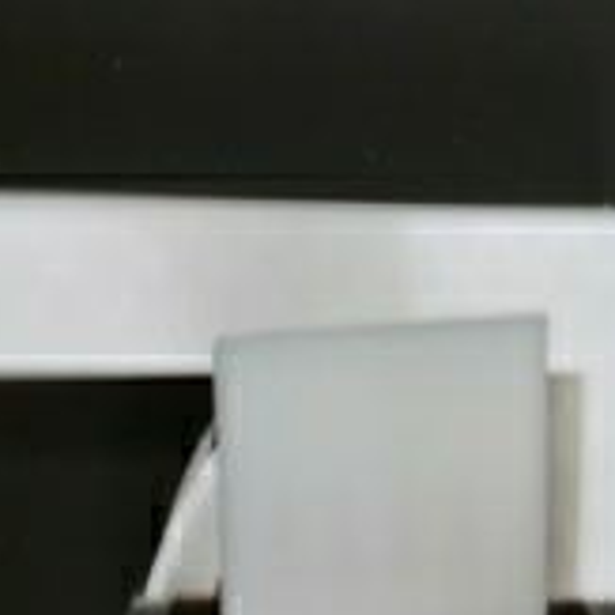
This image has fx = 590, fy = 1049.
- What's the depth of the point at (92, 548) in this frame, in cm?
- 16.5 centimeters.
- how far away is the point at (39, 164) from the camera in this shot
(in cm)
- 15.7 centimeters.
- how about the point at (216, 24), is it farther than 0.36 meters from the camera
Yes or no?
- No.
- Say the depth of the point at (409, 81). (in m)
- 0.157 meters.
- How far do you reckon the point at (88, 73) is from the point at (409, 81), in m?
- 0.083 meters.
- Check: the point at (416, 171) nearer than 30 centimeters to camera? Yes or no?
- Yes.
